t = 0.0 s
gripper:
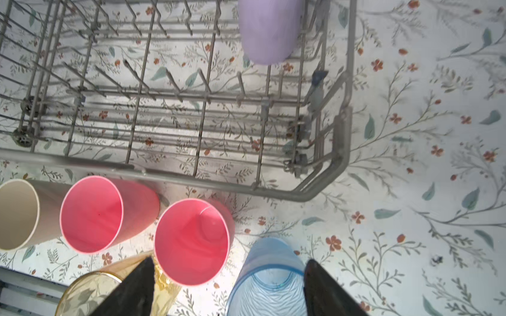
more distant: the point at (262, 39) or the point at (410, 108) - the point at (410, 108)
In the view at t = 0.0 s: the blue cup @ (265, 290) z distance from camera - 27.8 cm
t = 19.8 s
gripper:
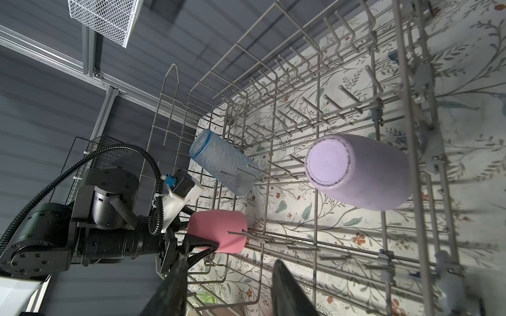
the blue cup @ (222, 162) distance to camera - 39.1 cm
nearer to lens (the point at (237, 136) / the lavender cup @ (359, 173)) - the lavender cup @ (359, 173)
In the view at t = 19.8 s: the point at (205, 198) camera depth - 67.1 cm
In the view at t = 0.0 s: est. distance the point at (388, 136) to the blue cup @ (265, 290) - 26.2 cm
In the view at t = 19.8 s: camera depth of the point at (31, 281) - 22.9 cm
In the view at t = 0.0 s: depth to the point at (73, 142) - 31.8 cm
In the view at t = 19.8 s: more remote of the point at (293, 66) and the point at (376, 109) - the point at (293, 66)
